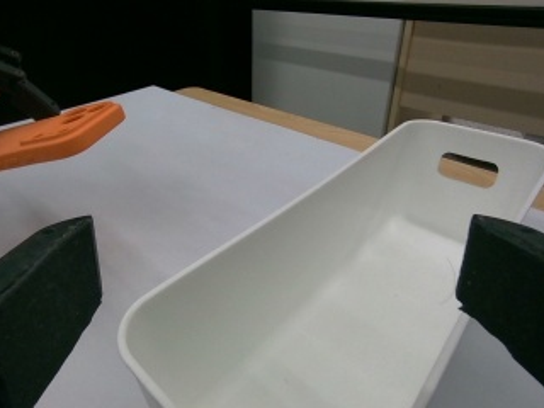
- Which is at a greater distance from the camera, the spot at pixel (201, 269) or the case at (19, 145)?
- Comparing the spot at pixel (201, 269) with the case at (19, 145), the object at greater depth is the case at (19, 145).
